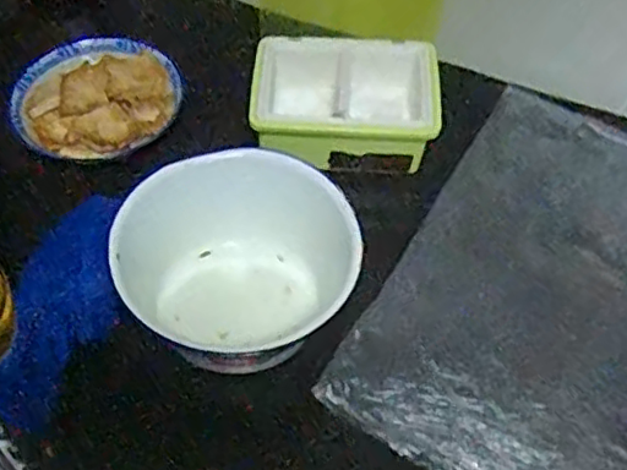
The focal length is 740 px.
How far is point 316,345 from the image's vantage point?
23.17 inches

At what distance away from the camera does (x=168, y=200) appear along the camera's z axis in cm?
60.2

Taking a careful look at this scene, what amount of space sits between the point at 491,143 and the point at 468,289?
0.547ft

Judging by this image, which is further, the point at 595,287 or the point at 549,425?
the point at 595,287

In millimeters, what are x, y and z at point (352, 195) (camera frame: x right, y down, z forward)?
(34, -38, 716)

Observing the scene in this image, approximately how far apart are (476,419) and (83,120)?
17.64 inches

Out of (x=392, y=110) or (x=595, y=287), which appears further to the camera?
(x=392, y=110)

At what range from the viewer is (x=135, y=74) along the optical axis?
74.7cm

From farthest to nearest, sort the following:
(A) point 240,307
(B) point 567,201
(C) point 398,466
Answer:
1. (B) point 567,201
2. (A) point 240,307
3. (C) point 398,466

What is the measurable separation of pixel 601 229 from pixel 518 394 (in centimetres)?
18.9

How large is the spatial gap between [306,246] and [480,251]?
5.85 inches

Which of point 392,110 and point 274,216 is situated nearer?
point 274,216

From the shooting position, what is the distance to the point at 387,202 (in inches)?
28.30

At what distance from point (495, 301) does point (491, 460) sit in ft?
0.452

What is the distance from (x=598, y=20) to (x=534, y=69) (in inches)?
2.69

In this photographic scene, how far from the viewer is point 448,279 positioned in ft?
2.115

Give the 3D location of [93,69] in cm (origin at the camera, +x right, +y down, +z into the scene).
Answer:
(-22.9, -17.3, 74.7)

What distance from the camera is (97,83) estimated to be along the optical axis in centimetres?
72.6

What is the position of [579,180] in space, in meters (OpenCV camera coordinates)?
(0.240, -0.049, 0.726)

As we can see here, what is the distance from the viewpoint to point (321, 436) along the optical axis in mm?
567

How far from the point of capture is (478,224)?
2.224 ft

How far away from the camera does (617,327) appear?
0.636 meters

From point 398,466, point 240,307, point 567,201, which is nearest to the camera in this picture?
point 398,466
